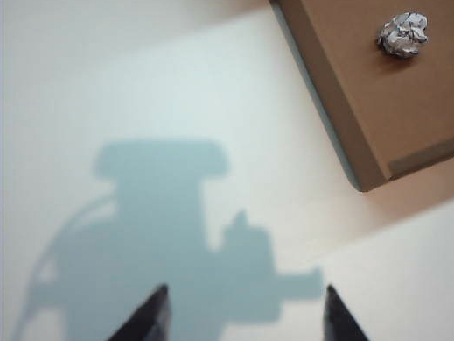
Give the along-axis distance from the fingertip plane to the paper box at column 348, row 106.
16.1 cm
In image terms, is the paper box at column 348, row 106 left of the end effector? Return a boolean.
false
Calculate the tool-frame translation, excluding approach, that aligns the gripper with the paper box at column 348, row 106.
4.7 cm right / 2.0 cm down
